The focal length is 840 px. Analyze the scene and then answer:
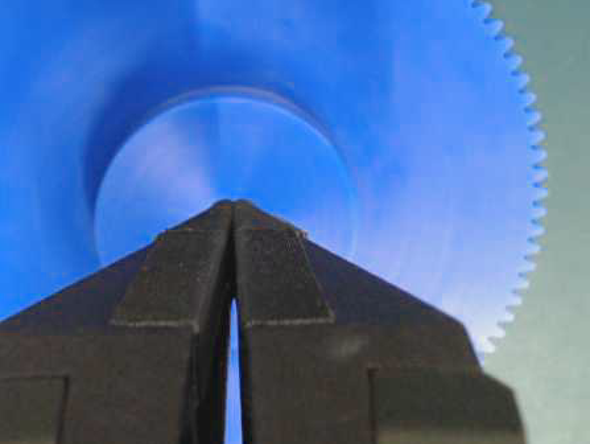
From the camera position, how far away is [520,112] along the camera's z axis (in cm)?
20.9

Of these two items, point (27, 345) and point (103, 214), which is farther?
point (103, 214)

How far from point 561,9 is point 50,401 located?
171 mm

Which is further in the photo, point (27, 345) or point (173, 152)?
point (173, 152)

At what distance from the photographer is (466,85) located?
0.205m

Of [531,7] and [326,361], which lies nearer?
[326,361]

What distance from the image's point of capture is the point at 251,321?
105 mm

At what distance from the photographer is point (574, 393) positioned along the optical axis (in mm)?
249

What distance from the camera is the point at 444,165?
21.1cm

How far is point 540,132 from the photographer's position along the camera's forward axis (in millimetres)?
211

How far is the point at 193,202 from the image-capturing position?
20.0 cm

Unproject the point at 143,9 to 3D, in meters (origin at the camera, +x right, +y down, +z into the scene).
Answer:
(-0.036, -0.050, 0.194)

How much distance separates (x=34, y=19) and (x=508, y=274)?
134mm

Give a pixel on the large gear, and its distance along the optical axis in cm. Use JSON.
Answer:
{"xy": [405, 95], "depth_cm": 20.5}

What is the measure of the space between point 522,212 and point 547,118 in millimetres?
26

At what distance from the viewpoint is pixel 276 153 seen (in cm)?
19.9

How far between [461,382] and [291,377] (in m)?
0.018

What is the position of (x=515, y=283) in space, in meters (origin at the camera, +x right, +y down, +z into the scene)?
(0.057, 0.016, 0.222)
